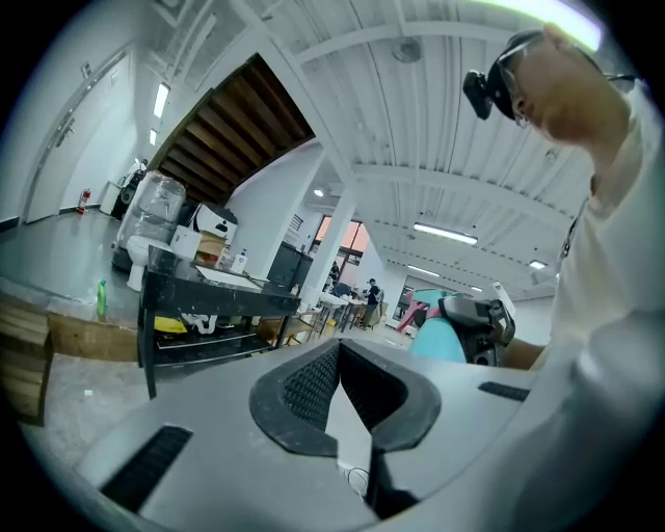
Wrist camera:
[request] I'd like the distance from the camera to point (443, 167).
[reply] 162 centimetres
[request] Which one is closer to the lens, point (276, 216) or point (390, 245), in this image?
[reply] Point (276, 216)
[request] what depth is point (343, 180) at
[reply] 240 centimetres
